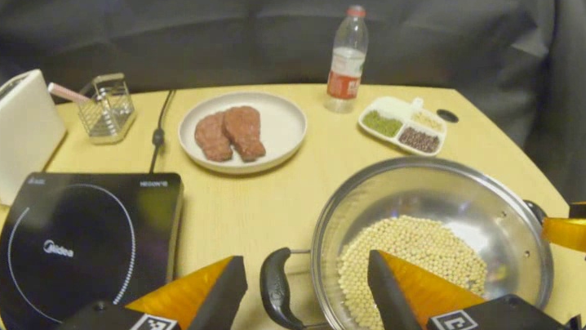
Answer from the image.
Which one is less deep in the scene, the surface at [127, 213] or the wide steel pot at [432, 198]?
surface at [127, 213]
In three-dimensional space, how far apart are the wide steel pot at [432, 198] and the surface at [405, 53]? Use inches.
16.4
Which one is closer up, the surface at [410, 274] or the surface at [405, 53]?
surface at [410, 274]
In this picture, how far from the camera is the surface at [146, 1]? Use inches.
13.8
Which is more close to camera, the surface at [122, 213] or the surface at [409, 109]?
surface at [122, 213]
